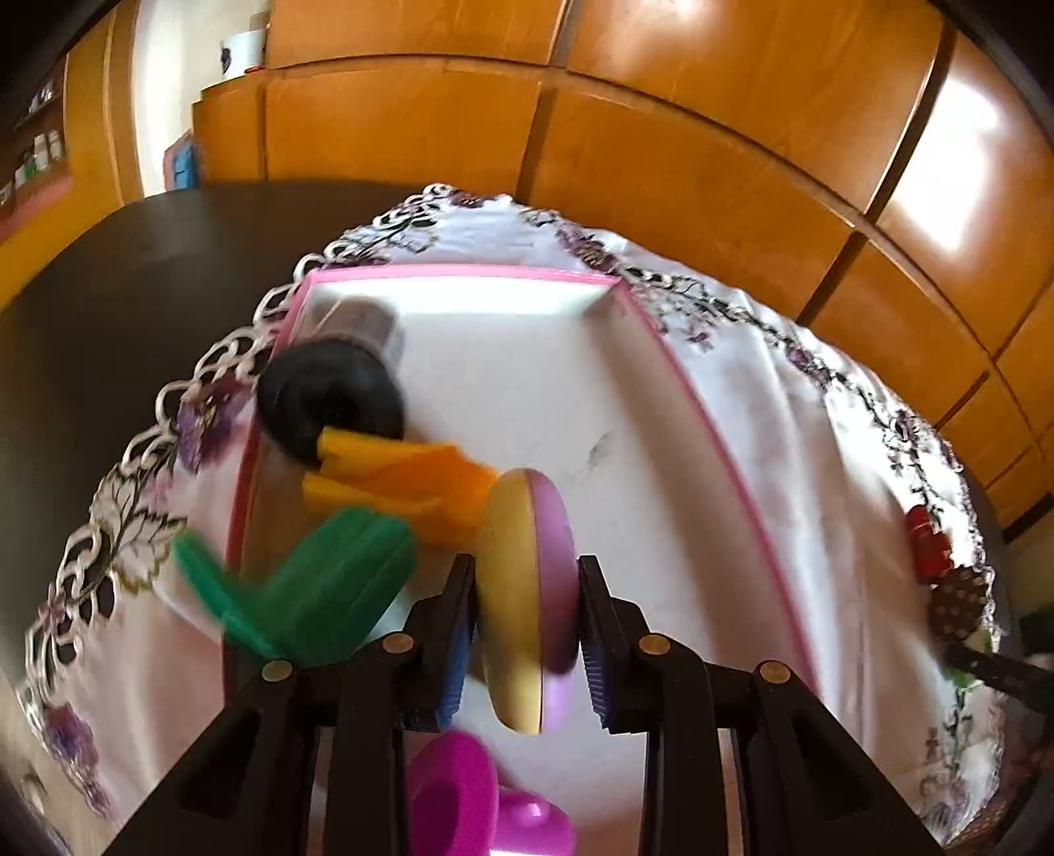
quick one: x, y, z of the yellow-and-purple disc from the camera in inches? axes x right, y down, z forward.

(0.0, 1.2, 3.5)

